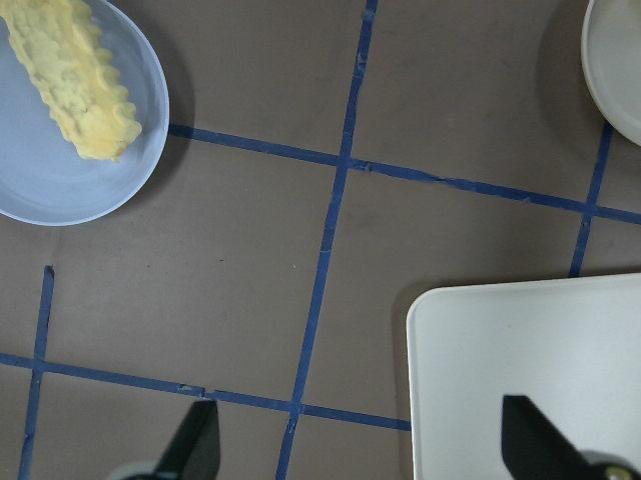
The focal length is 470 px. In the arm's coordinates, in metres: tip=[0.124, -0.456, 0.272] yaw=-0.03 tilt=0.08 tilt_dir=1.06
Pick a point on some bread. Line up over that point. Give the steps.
Bread: pixel (75, 81)
Spot straight below the gripper: (326, 290)
Error right in the image ≈ -0.192 m
Error up in the image ≈ 0.178 m
Image right, in the arm's axes = (cos(yaw), sin(yaw)) = (cos(-0.03), sin(-0.03)) = (1.000, -0.030)
Image up, in the arm's axes = (-sin(yaw), cos(yaw)) = (0.030, 1.000)
Move = error right * image right + error up * image up = -0.192 * (1.000, -0.030) + 0.178 * (0.030, 1.000) = (-0.187, 0.184) m
Goal = tip + move = (0.124, -0.456) + (-0.187, 0.184) = (-0.063, -0.272) m
Length of the move = sqrt((-0.187)^2 + 0.184^2) = 0.262 m
Lined up before moving (within 0.02 m)? 0.262 >= 0.02, so no
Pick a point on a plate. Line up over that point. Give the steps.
Plate: pixel (61, 174)
Spot straight below the gripper: (326, 290)
Error right in the image ≈ -0.233 m
Error up in the image ≈ 0.112 m
Image right, in the arm's axes = (cos(yaw), sin(yaw)) = (cos(-0.03), sin(-0.03)) = (1.000, -0.030)
Image up, in the arm's axes = (-sin(yaw), cos(yaw)) = (0.030, 1.000)
Move = error right * image right + error up * image up = -0.233 * (1.000, -0.030) + 0.112 * (0.030, 1.000) = (-0.230, 0.119) m
Goal = tip + move = (0.124, -0.456) + (-0.230, 0.119) = (-0.106, -0.337) m
Length of the move = sqrt((-0.230)^2 + 0.119^2) = 0.259 m
Lined up before moving (within 0.02 m)? 0.259 >= 0.02, so no
